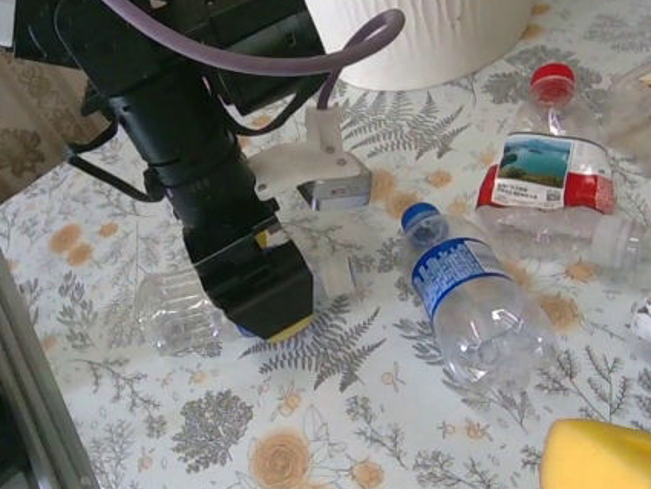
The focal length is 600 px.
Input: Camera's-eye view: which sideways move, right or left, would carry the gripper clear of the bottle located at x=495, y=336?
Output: Left.
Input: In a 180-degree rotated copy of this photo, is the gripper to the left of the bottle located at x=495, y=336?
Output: No.
